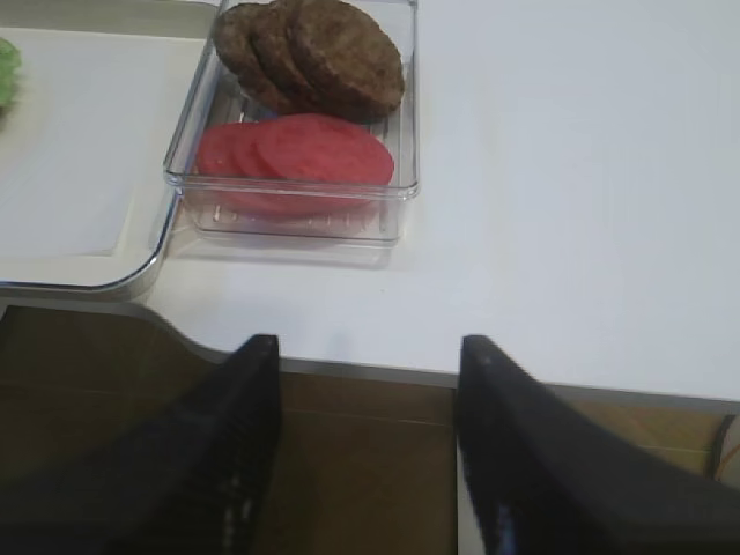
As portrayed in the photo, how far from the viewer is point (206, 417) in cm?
8.1

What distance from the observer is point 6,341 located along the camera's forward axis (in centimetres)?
106.4

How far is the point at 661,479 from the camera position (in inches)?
2.55

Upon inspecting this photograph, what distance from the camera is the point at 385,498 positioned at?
93.8 cm

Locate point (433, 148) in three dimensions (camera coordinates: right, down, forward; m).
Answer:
(0.040, -0.074, 0.376)

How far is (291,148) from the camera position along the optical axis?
322mm

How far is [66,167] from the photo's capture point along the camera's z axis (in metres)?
0.349

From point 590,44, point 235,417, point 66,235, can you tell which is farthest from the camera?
point 590,44

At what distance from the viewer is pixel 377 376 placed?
28.8cm

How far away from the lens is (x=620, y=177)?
1.206 feet

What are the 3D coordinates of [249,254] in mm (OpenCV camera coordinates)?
(-70, -3, 318)

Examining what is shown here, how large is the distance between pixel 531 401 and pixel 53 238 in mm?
308

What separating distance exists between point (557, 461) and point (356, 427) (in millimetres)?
978

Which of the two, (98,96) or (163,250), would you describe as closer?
(163,250)

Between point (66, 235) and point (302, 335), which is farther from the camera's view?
point (66, 235)

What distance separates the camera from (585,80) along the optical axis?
16.76 inches

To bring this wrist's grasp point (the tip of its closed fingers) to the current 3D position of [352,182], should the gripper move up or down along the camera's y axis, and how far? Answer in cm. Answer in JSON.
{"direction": "up", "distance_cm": 6.9}

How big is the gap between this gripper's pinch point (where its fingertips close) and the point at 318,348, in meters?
0.167

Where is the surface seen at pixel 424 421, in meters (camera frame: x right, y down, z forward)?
(0.093, 0.290, 1.017)

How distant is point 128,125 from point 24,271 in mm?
126

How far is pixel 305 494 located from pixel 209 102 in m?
0.767

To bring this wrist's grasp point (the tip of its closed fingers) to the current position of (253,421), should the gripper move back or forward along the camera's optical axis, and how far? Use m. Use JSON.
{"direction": "back", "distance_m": 0.027}

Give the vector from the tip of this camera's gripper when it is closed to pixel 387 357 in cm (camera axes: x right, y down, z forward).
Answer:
(0.8, 2.4, 16.3)

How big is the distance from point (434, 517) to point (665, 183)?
0.734 metres

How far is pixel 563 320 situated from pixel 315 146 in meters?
0.170

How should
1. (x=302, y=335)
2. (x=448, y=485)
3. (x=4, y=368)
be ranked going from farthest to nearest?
(x=4, y=368), (x=448, y=485), (x=302, y=335)

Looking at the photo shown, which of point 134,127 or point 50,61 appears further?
point 50,61
